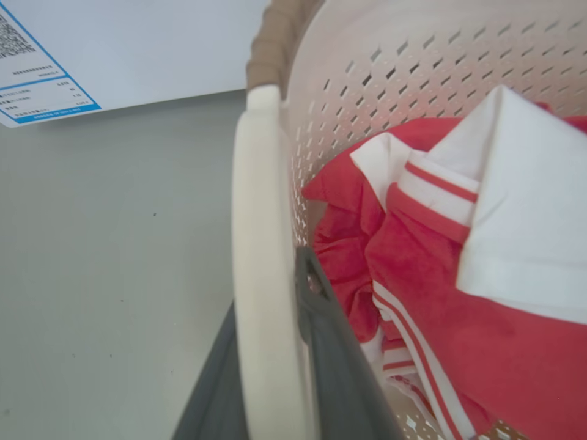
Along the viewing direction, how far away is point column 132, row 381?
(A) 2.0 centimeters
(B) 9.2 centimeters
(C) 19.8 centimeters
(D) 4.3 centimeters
C
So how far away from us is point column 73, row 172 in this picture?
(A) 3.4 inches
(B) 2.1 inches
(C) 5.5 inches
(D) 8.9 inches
D
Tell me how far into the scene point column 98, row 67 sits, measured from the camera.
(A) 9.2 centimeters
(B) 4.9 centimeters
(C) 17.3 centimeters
C
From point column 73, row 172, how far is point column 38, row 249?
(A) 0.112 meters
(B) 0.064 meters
B
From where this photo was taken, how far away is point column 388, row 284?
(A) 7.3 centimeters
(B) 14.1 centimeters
B
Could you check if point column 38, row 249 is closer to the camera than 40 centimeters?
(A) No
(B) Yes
B
